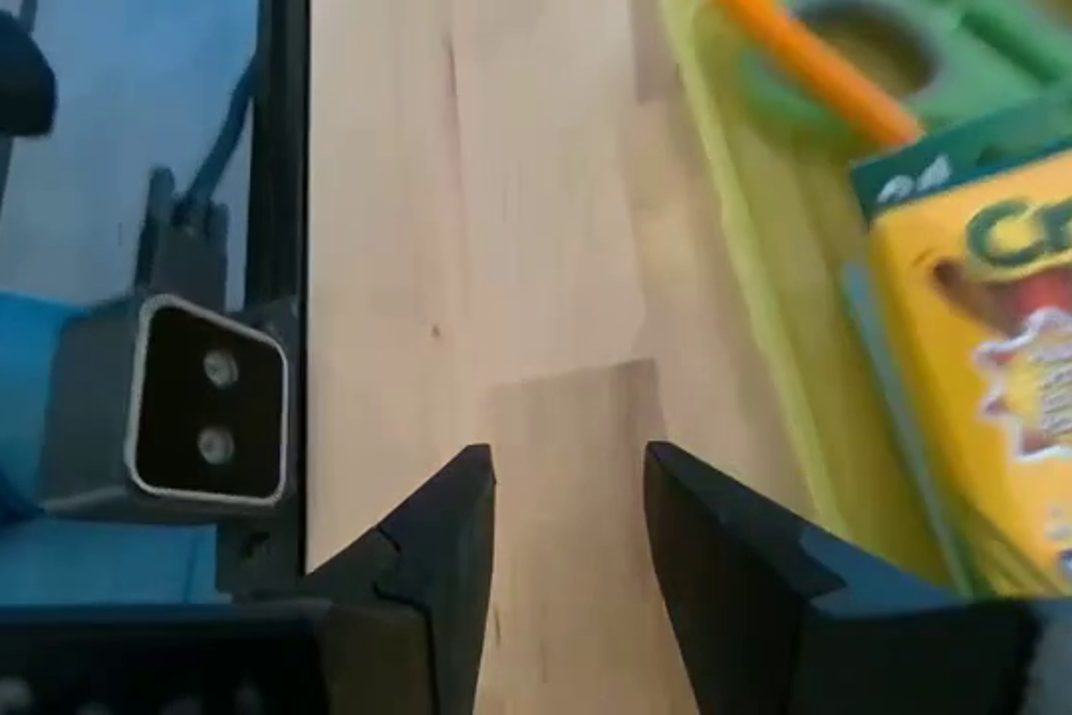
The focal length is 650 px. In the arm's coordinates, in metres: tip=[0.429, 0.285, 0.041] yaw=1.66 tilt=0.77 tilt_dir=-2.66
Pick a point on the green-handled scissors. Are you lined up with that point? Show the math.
Green-handled scissors: at (987, 50)
Spot straight below the gripper: (626, 499)
Error right in the picture ~ 0.087 m
Error up in the picture ~ 0.092 m
Picture right, in the arm's axes = (cos(yaw), sin(yaw)) = (cos(1.66), sin(1.66)) = (-0.089, 0.996)
Picture up, in the arm's axes = (-sin(yaw), cos(yaw)) = (-0.996, -0.089)
Move = error right * picture right + error up * picture up = 0.087 * (-0.089, 0.996) + 0.092 * (-0.996, -0.089) = (-0.099, 0.078) m
New position = tip + move = (0.429, 0.285) + (-0.099, 0.078) = (0.330, 0.363) m
Length of the move = sqrt((-0.099)**2 + 0.078**2) = 0.126 m
Lined up (within 0.02 m)? 0.126 >= 0.02, so no
